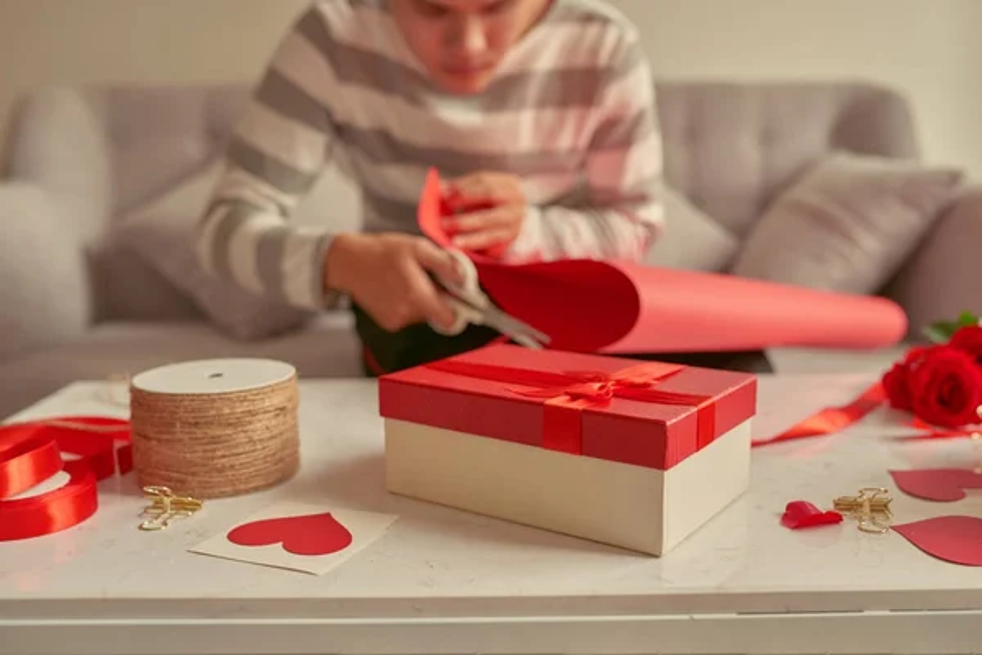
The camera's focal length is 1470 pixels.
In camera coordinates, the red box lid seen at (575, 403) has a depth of 1.0 m.
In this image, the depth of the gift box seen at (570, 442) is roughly 0.9 m.
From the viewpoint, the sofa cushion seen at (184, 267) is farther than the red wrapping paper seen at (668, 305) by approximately 0.9 m.
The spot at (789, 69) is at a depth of 2.5 m.
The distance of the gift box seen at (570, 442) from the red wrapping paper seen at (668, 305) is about 0.3 m.
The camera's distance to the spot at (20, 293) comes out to 2.0 m.
